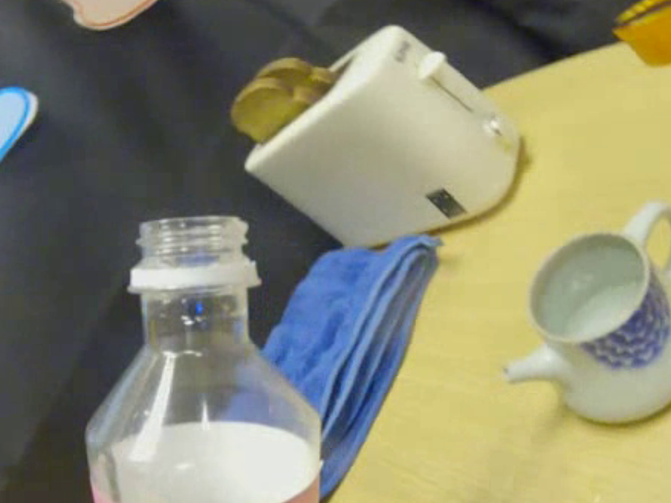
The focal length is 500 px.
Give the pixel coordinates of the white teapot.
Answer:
[612, 320]

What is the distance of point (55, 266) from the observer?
0.410 meters

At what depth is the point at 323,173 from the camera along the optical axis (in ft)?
1.416

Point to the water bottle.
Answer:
(208, 470)

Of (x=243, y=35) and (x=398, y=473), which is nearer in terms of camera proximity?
(x=398, y=473)

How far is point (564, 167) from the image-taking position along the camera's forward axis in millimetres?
371

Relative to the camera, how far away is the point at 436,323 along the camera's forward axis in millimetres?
364

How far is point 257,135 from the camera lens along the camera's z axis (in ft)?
1.468

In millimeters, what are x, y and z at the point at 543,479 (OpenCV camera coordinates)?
(111, 116, 203)

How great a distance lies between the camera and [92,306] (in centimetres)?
42.1

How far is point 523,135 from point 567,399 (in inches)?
13.10

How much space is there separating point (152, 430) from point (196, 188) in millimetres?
429

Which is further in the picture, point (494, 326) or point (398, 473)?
point (494, 326)

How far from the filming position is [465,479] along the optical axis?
0.773 feet

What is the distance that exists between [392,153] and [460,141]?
0.199 ft

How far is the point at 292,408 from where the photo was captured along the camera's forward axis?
108mm

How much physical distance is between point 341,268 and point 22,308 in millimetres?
313

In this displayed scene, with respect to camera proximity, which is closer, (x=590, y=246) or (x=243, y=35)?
(x=590, y=246)

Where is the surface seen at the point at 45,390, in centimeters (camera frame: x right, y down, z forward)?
(-27.3, 14.5, 38.5)
